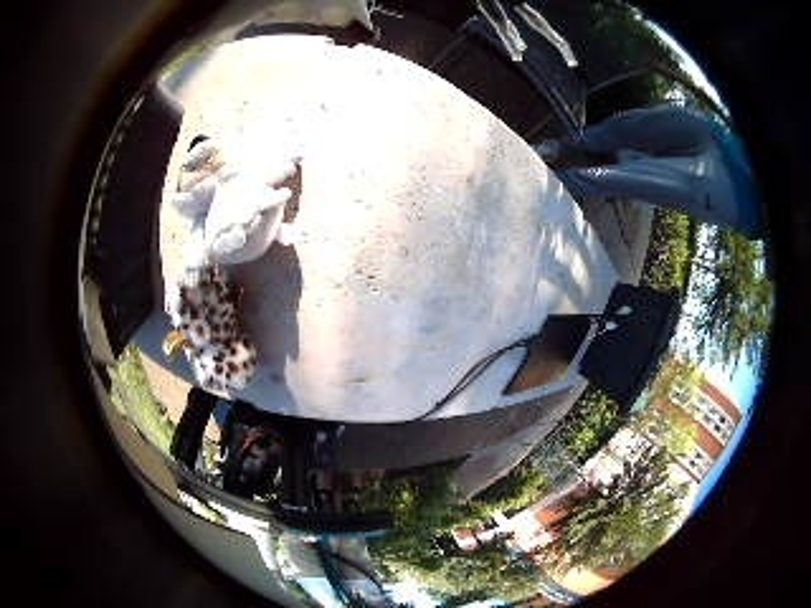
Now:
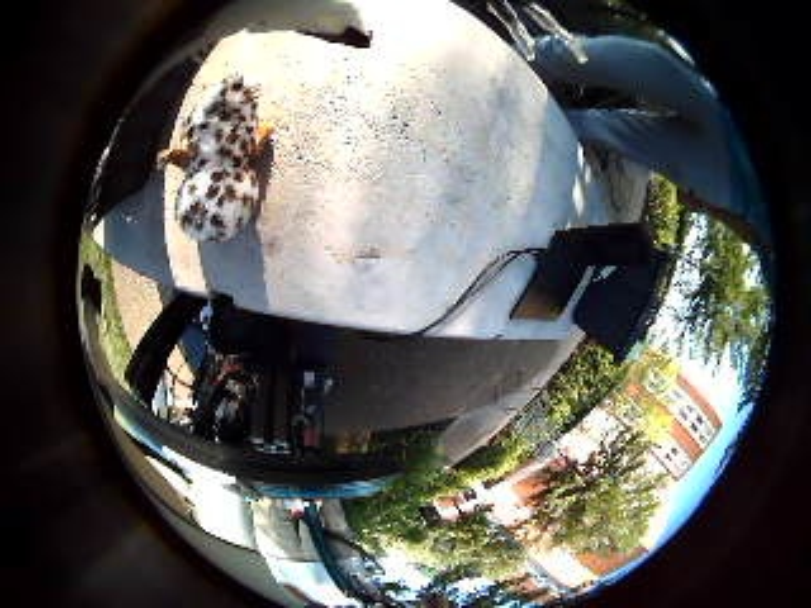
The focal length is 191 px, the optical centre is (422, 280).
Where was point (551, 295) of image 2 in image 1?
[551, 359]
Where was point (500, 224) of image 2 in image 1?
[483, 331]
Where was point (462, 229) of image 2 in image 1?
[442, 348]
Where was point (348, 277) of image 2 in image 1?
[343, 396]
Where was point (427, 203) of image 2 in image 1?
[403, 338]
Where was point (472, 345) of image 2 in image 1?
hidden
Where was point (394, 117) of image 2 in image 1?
[359, 272]
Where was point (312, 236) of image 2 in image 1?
[308, 373]
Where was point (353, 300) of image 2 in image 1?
[350, 408]
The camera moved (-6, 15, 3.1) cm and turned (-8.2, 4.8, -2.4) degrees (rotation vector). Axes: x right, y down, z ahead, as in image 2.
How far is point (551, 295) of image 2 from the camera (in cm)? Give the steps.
Match in image 1: (551, 359)
Lens distortion: too large to triangulate
Estimated depth ≈ 50.0 cm
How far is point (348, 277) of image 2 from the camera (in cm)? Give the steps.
Match in image 1: (343, 396)
Lens distortion: too large to triangulate
Estimated depth ≈ 25.6 cm
